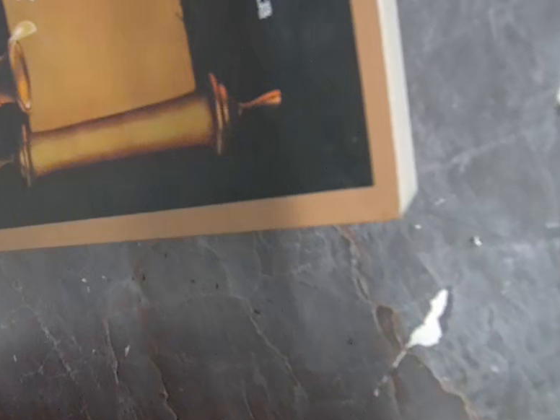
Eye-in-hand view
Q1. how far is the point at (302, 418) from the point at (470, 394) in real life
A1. Somewhere around 4.6 cm.

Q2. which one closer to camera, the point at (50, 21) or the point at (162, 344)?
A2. The point at (50, 21), it seems.

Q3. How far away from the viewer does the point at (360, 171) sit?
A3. Roughly 10.4 cm from the viewpoint.

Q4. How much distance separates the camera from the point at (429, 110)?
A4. 11.4 cm, roughly.

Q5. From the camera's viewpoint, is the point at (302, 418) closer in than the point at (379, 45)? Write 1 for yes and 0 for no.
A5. 0

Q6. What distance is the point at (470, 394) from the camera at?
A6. 12.6 cm.

